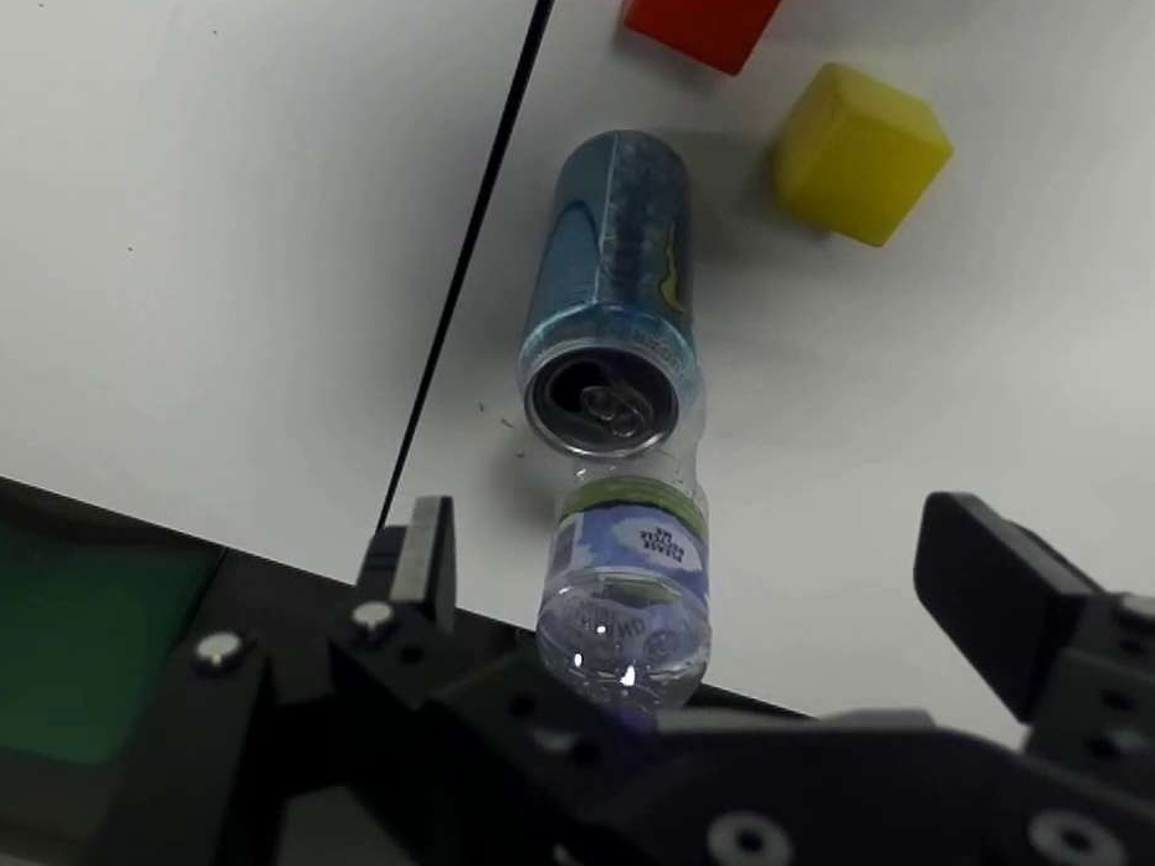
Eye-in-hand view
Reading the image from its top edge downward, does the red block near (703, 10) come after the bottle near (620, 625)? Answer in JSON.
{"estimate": "no"}
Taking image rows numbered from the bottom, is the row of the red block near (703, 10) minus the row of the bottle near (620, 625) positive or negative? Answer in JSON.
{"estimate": "positive"}
